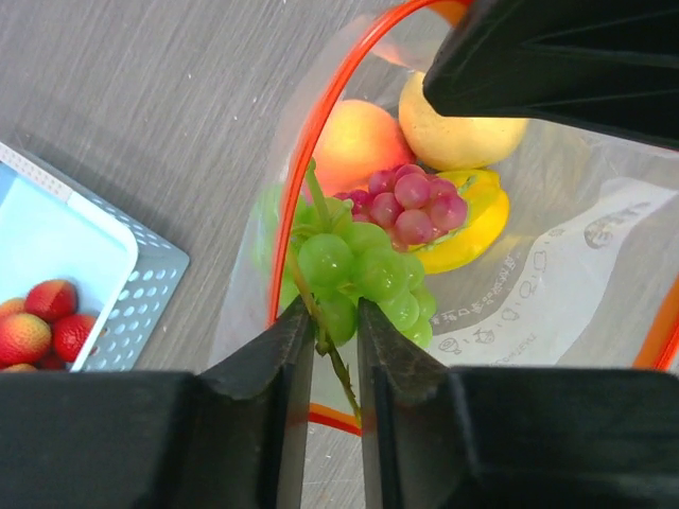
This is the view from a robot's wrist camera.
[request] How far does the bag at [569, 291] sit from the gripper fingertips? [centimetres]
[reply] It's 21.9 centimetres.
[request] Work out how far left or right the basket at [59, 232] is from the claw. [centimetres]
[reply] About 24.8 centimetres left.
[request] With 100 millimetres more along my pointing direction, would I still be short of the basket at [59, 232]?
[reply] Yes
